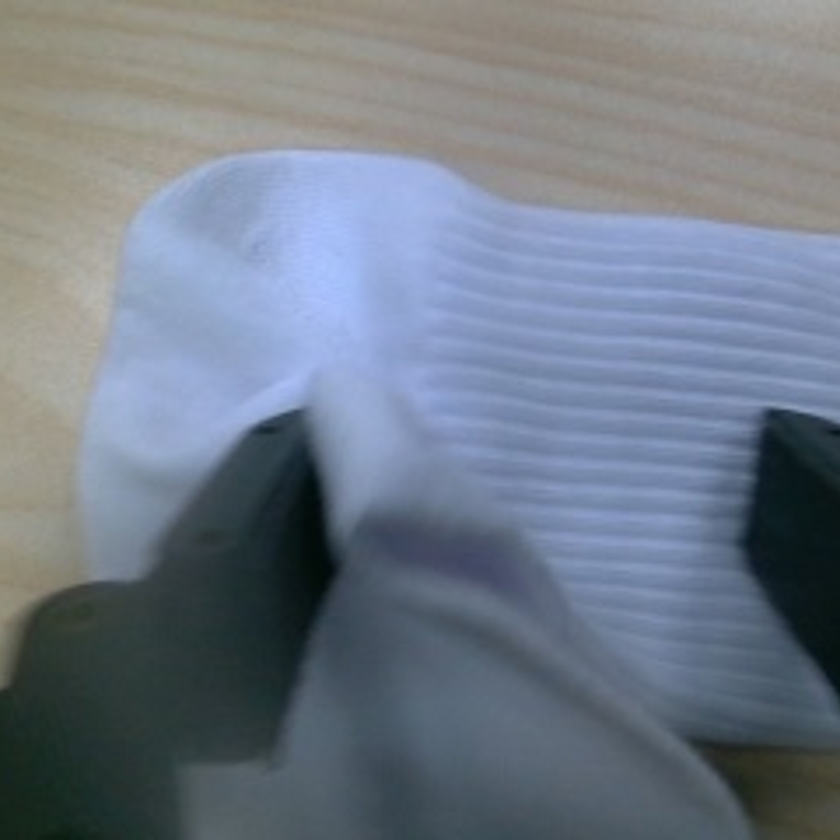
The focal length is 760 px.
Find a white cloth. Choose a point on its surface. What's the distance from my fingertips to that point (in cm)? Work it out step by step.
Where the fingertips would meet: at (534, 463), depth ≈ 11.2 cm
White cloth: at (586, 341), depth ≈ 9.4 cm
Ahead = object depth - fingertip depth = 9.4 - 11.2 = -1.8 cm
Right of the fingertips ≈ 0.5 cm
Down from the fingertips ≈ -1.6 cm
Total distance = √(ahead² + right² + down²) = √((-1.8)² + 0.5² + (-1.6)²) = 2.5 cm
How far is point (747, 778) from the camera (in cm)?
8.7
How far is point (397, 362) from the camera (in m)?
0.09
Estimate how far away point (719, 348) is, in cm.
9.3
